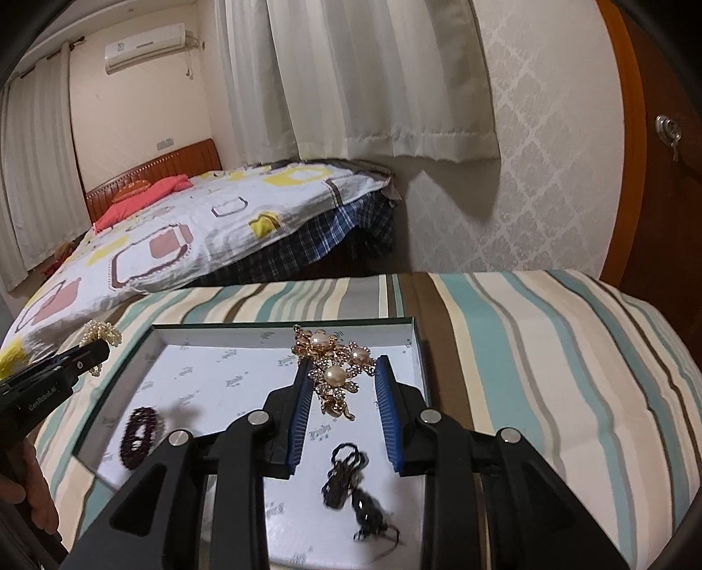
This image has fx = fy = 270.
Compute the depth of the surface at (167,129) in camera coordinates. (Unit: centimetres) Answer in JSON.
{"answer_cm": 176.7}

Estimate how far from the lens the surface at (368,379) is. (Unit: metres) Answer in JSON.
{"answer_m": 0.233}

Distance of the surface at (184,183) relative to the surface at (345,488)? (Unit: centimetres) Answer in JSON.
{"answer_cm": 223.6}

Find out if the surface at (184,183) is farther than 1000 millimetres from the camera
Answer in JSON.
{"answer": true}

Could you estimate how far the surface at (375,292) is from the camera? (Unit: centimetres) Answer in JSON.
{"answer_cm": 34.9}

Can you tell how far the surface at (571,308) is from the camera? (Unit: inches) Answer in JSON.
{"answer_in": 9.7}

